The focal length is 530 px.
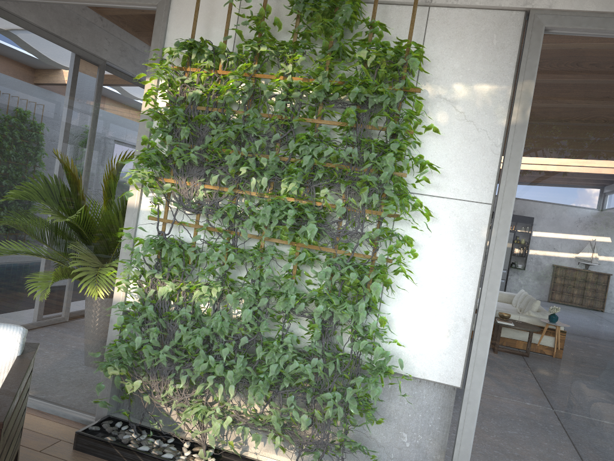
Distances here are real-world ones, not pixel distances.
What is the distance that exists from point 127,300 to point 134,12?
1.75m

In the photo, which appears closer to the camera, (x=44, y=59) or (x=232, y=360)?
(x=232, y=360)

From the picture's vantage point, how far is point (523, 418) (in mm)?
2631

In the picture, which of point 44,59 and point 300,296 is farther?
point 44,59

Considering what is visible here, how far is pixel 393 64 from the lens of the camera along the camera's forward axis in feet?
8.52

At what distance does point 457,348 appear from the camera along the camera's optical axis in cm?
270

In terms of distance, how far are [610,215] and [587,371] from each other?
756 mm

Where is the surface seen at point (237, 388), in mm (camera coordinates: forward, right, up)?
(2868, -377, -852)

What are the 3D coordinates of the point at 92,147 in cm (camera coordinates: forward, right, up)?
(331, -134, 52)

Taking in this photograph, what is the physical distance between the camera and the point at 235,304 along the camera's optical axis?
2763 mm

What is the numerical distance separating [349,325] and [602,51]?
180cm

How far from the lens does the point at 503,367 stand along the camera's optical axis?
8.72 feet

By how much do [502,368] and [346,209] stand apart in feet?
3.65

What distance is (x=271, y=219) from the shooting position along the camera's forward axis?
2.77 metres

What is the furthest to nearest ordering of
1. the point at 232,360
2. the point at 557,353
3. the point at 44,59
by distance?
the point at 44,59 → the point at 232,360 → the point at 557,353

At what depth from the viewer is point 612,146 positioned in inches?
100

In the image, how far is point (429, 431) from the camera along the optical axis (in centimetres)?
280

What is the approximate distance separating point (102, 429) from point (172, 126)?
1792 mm

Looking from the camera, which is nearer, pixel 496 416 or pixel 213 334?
pixel 496 416

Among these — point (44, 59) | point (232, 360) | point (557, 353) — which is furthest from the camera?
point (44, 59)

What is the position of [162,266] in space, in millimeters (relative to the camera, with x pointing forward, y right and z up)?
(2996, -813, -204)

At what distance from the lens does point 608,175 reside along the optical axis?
8.34 feet

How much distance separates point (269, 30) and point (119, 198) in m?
1.35
